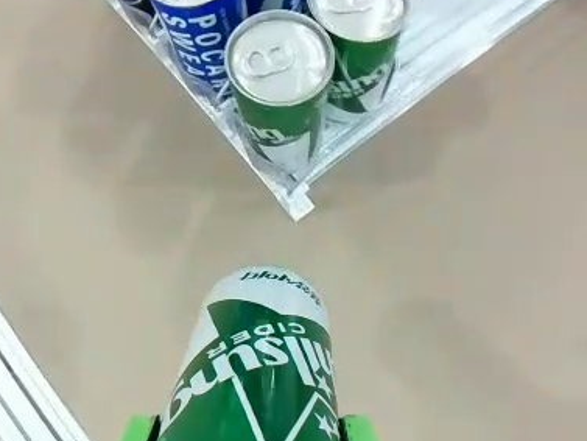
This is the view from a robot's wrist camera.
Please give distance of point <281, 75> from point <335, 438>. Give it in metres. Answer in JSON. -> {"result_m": 0.187}
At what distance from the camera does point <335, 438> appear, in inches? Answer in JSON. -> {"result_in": 4.7}
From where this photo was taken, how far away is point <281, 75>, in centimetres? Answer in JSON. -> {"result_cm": 26.4}
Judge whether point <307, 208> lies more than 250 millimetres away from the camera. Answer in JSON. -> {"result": true}
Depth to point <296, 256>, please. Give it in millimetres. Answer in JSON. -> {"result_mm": 389}
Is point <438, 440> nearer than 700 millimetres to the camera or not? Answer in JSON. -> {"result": true}
